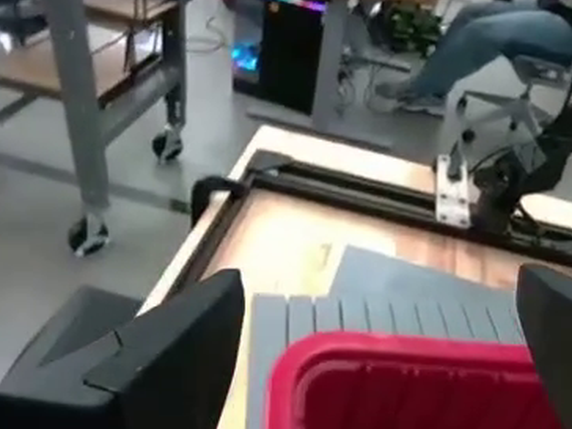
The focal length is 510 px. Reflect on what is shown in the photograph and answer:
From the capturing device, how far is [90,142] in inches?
59.06

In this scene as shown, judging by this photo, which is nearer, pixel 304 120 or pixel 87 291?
pixel 87 291

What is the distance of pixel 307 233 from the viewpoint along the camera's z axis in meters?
0.720

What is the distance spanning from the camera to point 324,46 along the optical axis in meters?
2.246

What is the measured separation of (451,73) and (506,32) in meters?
0.375

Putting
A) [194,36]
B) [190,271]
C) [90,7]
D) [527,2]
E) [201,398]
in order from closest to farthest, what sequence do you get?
[201,398] < [190,271] < [90,7] < [527,2] < [194,36]

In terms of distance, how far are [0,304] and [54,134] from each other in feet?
3.012

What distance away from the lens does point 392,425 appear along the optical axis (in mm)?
359

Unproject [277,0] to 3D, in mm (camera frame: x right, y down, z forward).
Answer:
(-37, -989, 2339)

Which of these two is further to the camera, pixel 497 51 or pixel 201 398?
pixel 497 51

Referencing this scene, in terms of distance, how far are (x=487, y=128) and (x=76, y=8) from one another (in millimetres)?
2118

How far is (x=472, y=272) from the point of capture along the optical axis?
0.682 m

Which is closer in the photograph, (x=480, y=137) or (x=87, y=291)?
(x=87, y=291)

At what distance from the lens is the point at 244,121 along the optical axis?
2.478 metres

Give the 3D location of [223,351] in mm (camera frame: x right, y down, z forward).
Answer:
(-11, 25, 95)

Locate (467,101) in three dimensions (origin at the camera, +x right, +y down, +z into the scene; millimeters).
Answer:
(1043, -651, 2816)

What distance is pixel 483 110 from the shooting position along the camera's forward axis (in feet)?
9.220

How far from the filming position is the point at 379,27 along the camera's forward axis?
311.7cm

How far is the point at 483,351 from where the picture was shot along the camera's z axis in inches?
13.38

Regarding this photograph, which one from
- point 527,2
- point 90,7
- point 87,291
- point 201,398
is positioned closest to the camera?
point 201,398

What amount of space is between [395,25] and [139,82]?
1940 millimetres

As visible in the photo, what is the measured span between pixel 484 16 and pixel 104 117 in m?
1.796

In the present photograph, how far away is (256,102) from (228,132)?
0.342m
